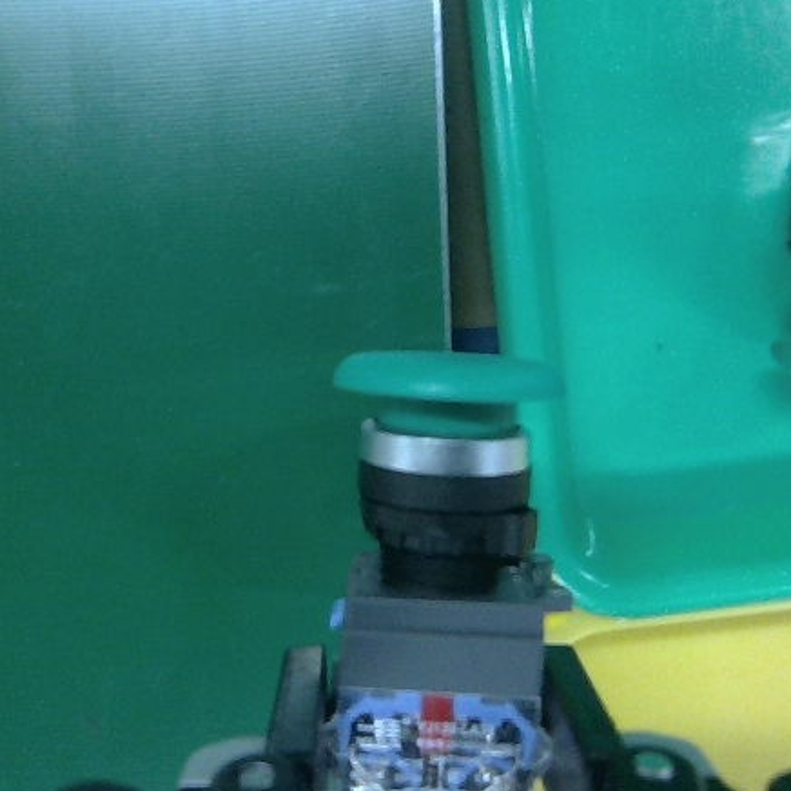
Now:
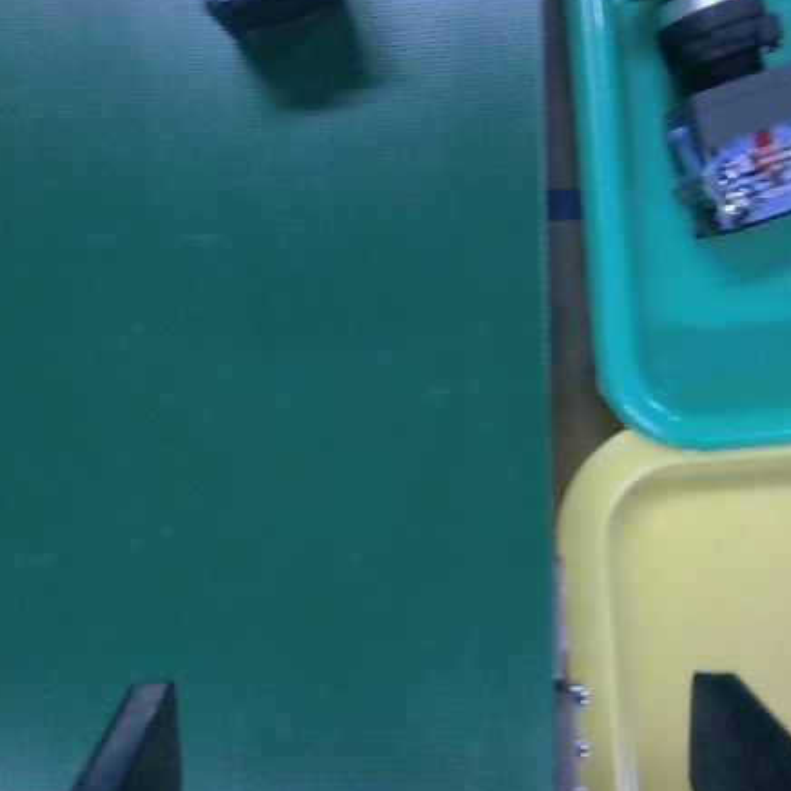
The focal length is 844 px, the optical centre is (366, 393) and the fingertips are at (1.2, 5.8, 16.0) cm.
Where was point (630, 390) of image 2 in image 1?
[559, 559]
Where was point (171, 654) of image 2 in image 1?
out of view
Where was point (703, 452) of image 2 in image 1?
[631, 620]
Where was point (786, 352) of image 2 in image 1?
[714, 499]
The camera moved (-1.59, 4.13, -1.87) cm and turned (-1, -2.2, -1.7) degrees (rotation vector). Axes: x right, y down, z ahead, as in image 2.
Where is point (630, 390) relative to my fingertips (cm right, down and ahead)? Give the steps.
Same point in image 1: (559, 559)
Lens distortion: small
Corrected for the turn = (559, 559) rotated by (1, 2.2, 1.7) degrees = (588, 551)
Disparity in y = 551 - 390 = 161 px
Pixels from centre = 551 - 393 = 158 px
Depth = (focal length * move down - pixels from centre * move ahead) / disparity = (844 * 4.13 - 158 * (-1.87)) / 161 = (3485.72 - (-295.46)) / 161 = 3781.18 / 161 = 23.5 cm
Right of the camera = (x - centre x) * depth / focal length = (630 - 366) * 23.5 / 844 = 7.4 cm
Down from the camera = (y - centre y) * depth / focal length = (390 - 393) * 23.5 / 844 = -0.1 cm
Offset = (right, down, depth) - fingertips = (7.4, -0.1, 23.5) - (1.2, 5.8, 16.0) = (6.2, -5.9, 7.5) cm
Between the fingers? no
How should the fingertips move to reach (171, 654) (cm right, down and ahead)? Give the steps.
Same point in image 1: out of view, so can't triangulate
Estimated depth ~ 21.5 cm
Right of the camera = (x - centre x) * depth / focal length = (171 - 366) * 21.5 / 844 = -5.0 cm
Down from the camera = (y - centre y) * depth / focal length = (654 - 393) * 21.5 / 844 = 6.6 cm
Offset = (right, down, depth) - fingertips = (-5.0, 6.6, 21.5) - (1.2, 5.8, 16.0) = (-6.2, 0.8, 5.5) cm
Between the fingers? no
